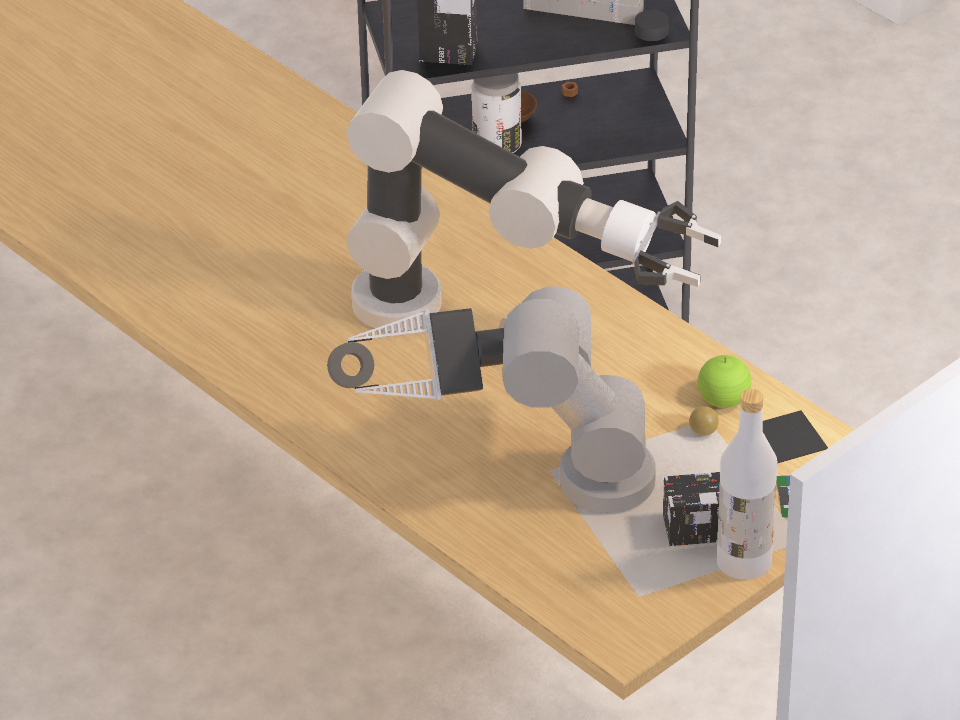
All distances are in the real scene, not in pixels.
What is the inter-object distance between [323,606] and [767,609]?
736mm

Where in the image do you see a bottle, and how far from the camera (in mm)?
[747, 496], 4554 mm

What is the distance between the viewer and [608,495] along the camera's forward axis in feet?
15.55

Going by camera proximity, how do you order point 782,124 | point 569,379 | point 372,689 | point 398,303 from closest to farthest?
1. point 569,379
2. point 398,303
3. point 372,689
4. point 782,124

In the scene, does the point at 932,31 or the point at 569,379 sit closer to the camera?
the point at 569,379

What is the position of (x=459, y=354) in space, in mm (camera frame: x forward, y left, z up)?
(4707, 28, 8)

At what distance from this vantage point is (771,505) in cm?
458.6

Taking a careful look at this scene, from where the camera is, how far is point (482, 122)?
575.0cm

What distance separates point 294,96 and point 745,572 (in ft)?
4.34

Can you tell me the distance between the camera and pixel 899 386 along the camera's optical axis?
6.03 metres

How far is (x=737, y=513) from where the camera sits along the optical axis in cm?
457.8

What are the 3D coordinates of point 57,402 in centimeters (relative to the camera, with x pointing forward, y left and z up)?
(603.4, 75.2, -7.6)

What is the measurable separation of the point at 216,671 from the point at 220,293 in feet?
2.34

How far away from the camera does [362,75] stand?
5.86m

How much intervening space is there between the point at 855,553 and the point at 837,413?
185.2 cm

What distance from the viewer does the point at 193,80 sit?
5.57 m

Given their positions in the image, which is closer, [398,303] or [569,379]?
[569,379]

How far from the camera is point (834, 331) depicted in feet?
20.18

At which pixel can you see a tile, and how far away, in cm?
(792, 436), 487.3 cm
